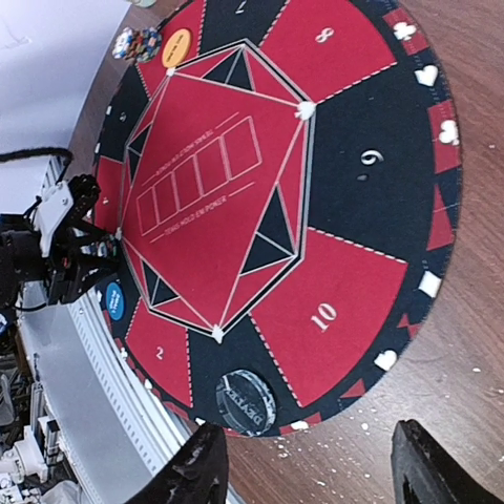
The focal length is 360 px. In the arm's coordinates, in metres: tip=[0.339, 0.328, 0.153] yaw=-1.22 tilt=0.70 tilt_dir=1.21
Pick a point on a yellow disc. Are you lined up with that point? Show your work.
Yellow disc: at (175, 49)
Spot straight below the gripper: (428, 340)
Gap right in the image ≈ -0.249 m
Gap up in the image ≈ 0.289 m
Image right, in the arm's axes = (cos(yaw), sin(yaw)) = (cos(-1.22), sin(-1.22)) = (0.344, -0.939)
Image up, in the arm's axes = (-sin(yaw), cos(yaw)) = (0.939, 0.344)
Move = gap right · image right + gap up · image up = -0.249 · (0.344, -0.939) + 0.289 · (0.939, 0.344) = (0.186, 0.333) m
New position = tip + move = (0.339, 0.328) + (0.186, 0.333) = (0.525, 0.661) m
Distance to move = √(0.186² + 0.333²) = 0.381 m
Lined up (within 0.02 m)? 0.381 ≥ 0.02, so no
